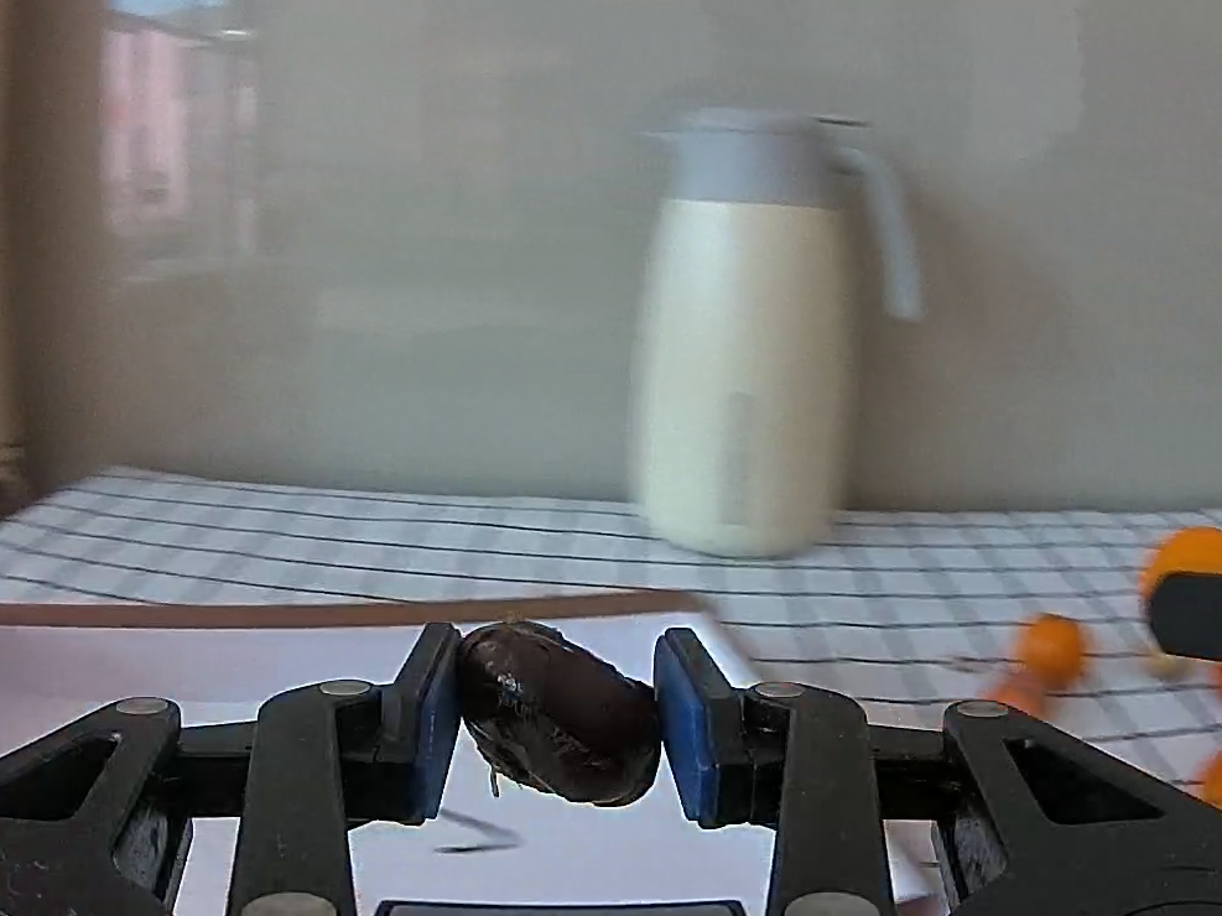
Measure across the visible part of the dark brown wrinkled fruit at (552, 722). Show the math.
Physical size ≈ 2.3 cm
Edge pixels: (530, 789), (578, 645)
Size in pixels = √((578 - 530)² + (789 - 645)²) = 152 px
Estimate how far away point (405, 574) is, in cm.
53.1
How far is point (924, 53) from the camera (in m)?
0.599
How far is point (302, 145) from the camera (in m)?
0.658
